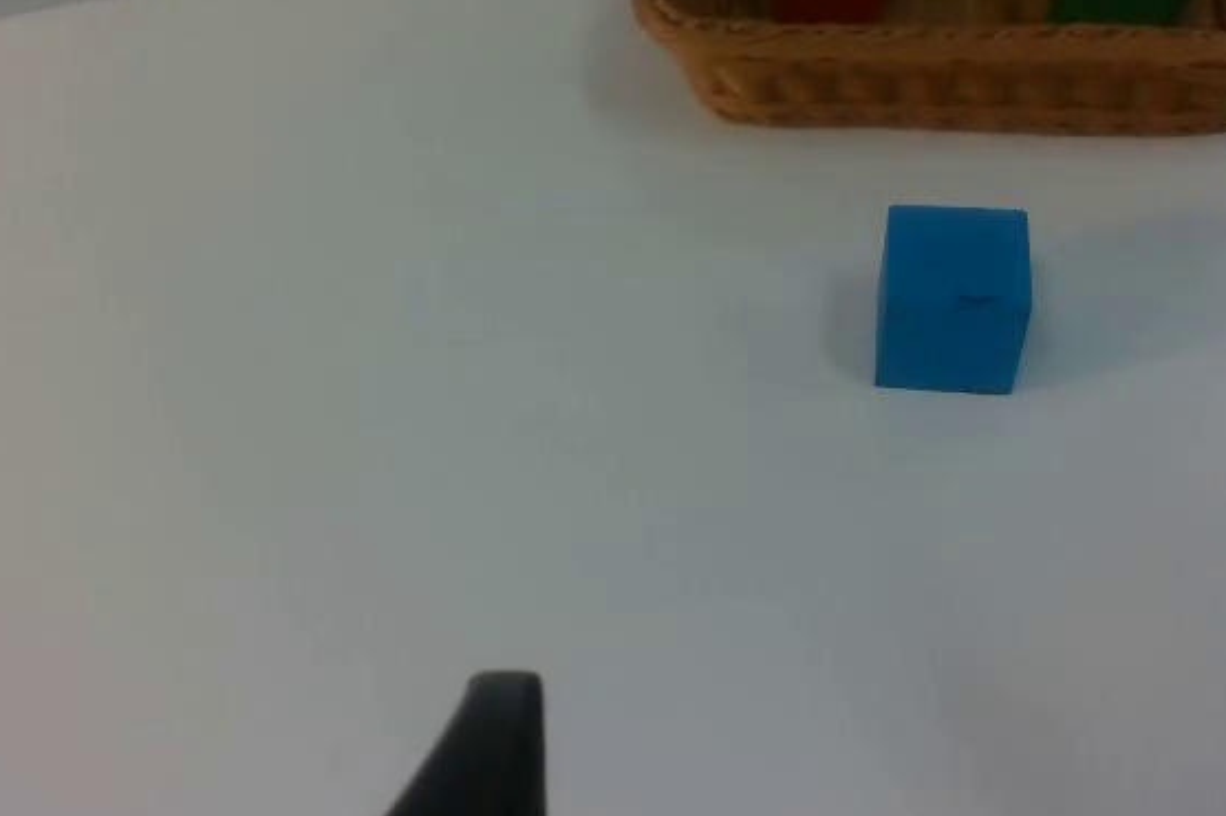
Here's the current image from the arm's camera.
Query: Which is farther away in this picture, the blue cube near (953, 298) or the basket near (925, 73)? Tell me briefly.
Result: The basket is deeper.
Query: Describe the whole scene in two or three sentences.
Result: A blue cube sits on a plain, pale surface, just in front of a brown woven basket that is partly cut off at the top of the view. Something red and something green can be seen inside the basket. The dark tip of what looks like a gripper finger pokes in from the bottom edge.
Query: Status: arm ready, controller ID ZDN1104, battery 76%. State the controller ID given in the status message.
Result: ZDN1104
Query: What's the spatial distance between the basket near (925, 73) and the blue cube near (953, 298)? Tell me briefly.
Result: Roughly 132 millimetres.
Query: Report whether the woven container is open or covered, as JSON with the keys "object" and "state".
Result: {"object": "woven container", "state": "open"}
Query: Can I get the width of the blue cube near (953, 298)? Tell me briefly.
Result: Approximately 50 millimetres.
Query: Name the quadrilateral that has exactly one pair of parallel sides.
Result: A trapezoid (trapezium in British English)
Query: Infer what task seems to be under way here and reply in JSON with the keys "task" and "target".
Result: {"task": "picking up a block, probably to put it in the basket", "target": "blue cube"}
